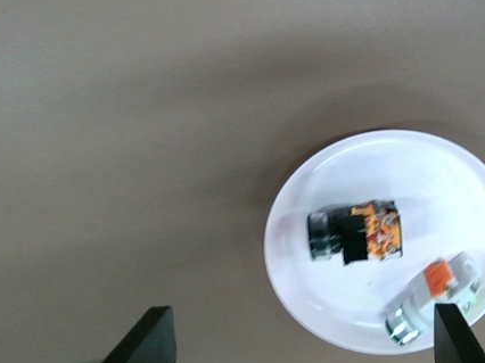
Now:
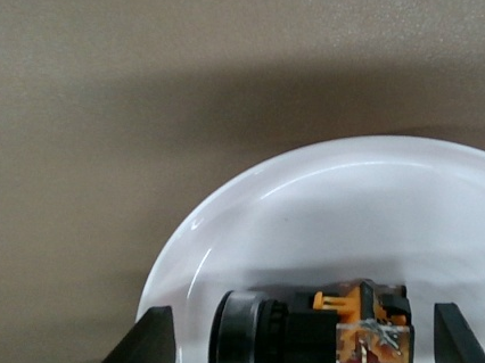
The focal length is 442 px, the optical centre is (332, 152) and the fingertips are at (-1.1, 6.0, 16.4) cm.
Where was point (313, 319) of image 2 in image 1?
[353, 218]
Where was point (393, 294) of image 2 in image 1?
[388, 203]
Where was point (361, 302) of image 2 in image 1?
[374, 208]
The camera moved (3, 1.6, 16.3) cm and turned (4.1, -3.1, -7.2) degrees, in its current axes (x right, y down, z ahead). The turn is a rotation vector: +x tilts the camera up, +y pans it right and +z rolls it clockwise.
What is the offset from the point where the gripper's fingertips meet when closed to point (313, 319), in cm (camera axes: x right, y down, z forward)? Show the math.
In image 1: (353, 218)
Lens distortion: small
With the camera's turn undone = (353, 218) rotated by (-4.1, 3.1, 7.2) degrees = (367, 255)
Shift in y = 255 - 319 = -64 px
Pixels from centre = 255 - 152 = 103 px
Depth = (focal length · move down - pixels from centre · move ahead) / shift = (442 · 1.6 - 103 · 16.3) / (-64) = (707.2 - 1678.9) / (-64) = -971.7 / (-64) = 15.2 cm
Right of the camera = (x - centre x) · depth / focal length = (313 - 332) · 15.2 / 442 = -0.7 cm
Down from the camera = (y - centre y) · depth / focal length = (319 - 152) · 15.2 / 442 = 5.7 cm
Offset = (right, down, depth) - fingertips = (-0.7, 5.7, 15.2) - (-1.1, 6.0, 16.4) = (0.4, -0.3, -1.2) cm
Is that point where the fingertips would close? yes
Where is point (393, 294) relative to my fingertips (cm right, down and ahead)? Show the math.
In image 1: (388, 203)
Lens distortion: small
With the camera's turn undone = (388, 203) rotated by (-4.1, 3.1, 7.2) degrees = (404, 244)
Shift in y = 244 - 294 = -50 px
Pixels from centre = 244 - 152 = 92 px
Depth = (focal length · move down - pixels from centre · move ahead) / shift = (442 · 1.6 - 92 · 16.3) / (-50) = (707.2 - 1499.6) / (-50) = -792.4 / (-50) = 15.8 cm
Right of the camera = (x - centre x) · depth / focal length = (393 - 332) · 15.8 / 442 = 2.2 cm
Down from the camera = (y - centre y) · depth / focal length = (294 - 152) · 15.8 / 442 = 5.1 cm
Offset = (right, down, depth) - fingertips = (2.2, 5.1, 15.8) - (-1.1, 6.0, 16.4) = (3.3, -0.9, -0.6) cm
Is that point where the fingertips would close? maybe
